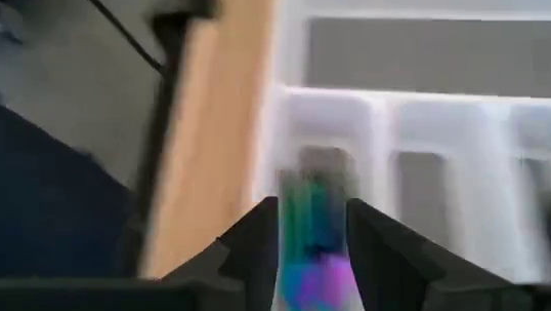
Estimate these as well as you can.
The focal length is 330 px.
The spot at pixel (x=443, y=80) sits 21.9 cm from the camera.
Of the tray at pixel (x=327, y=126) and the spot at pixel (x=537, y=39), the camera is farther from the spot at pixel (x=537, y=39).
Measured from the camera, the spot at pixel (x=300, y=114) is 18.9 cm away.
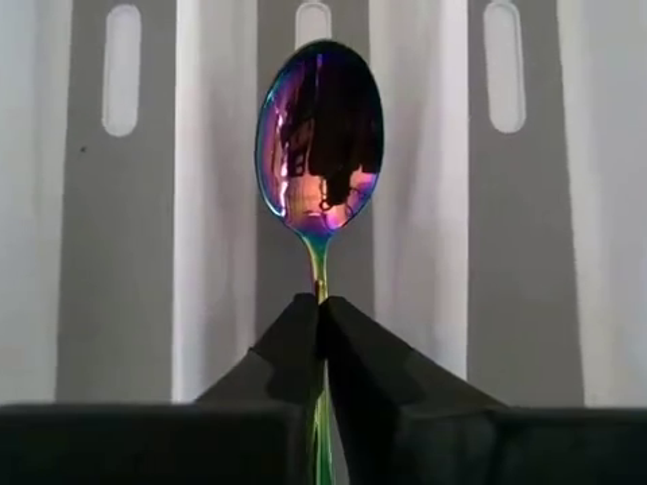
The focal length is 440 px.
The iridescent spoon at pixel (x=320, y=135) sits 10.8 cm from the camera.
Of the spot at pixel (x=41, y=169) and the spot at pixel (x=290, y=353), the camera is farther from the spot at pixel (x=41, y=169).
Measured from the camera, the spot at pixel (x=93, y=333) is 12.0 cm away.
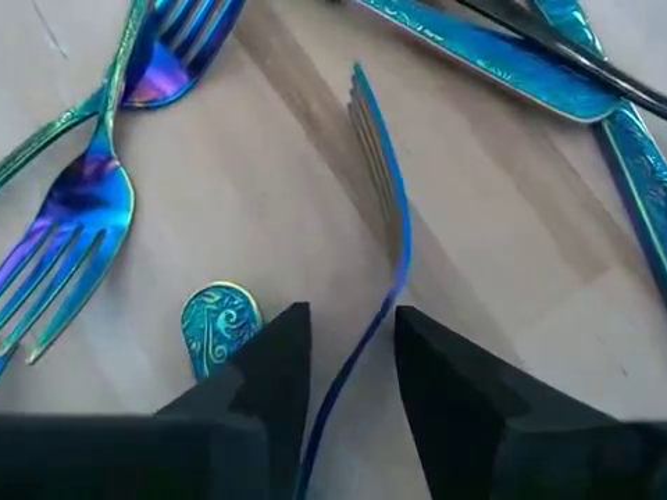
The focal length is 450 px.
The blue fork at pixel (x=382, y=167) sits 11.8 cm from the camera.
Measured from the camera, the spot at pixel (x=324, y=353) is 10.8 cm away.
